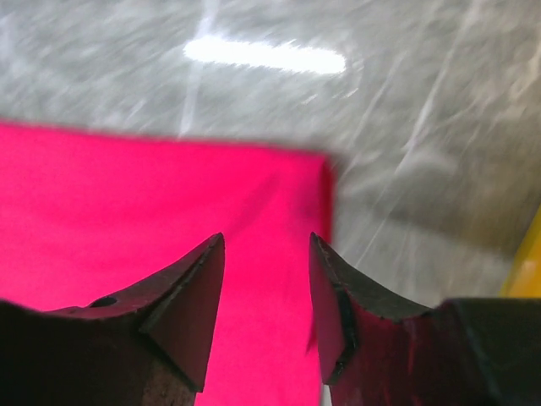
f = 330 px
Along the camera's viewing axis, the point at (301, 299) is 20.2 cm out.
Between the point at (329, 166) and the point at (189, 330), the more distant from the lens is the point at (329, 166).
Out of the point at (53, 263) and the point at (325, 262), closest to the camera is the point at (325, 262).
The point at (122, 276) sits 26.7 cm from the camera.
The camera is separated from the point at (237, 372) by 25.4 cm.
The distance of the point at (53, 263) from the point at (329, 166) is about 27.1 cm.
